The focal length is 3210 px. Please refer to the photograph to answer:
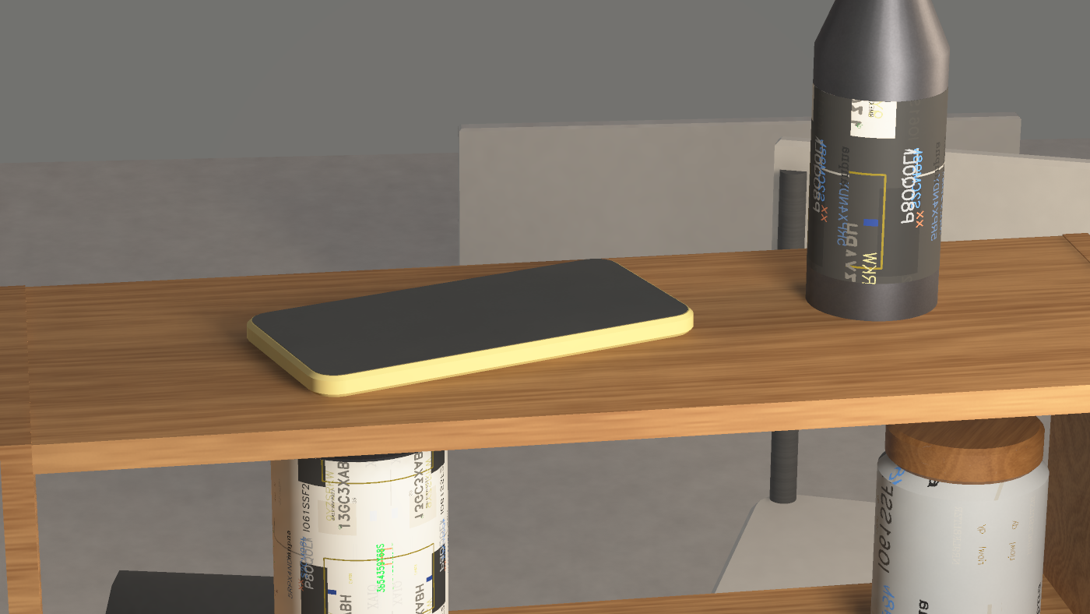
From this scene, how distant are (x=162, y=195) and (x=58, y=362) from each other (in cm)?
468.6

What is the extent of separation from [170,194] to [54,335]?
15.294ft

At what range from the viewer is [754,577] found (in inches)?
124.96

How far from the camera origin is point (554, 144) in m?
4.88

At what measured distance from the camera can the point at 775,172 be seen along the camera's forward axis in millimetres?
3243

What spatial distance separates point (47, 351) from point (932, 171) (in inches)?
13.19

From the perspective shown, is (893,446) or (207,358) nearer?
(207,358)

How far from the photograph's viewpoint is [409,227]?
564.9cm

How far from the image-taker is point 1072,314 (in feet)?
4.00

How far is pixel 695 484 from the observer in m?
4.57

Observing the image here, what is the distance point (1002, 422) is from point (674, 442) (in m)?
3.46

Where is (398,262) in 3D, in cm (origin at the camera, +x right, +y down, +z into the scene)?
(-25.1, -7.6, 547.5)

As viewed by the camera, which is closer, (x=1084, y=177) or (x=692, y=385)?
(x=692, y=385)

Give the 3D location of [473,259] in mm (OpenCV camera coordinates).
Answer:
(-110, -73, 4935)

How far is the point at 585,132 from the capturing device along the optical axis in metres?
4.88

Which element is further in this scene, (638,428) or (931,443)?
(931,443)

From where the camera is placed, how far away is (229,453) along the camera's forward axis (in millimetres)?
1105
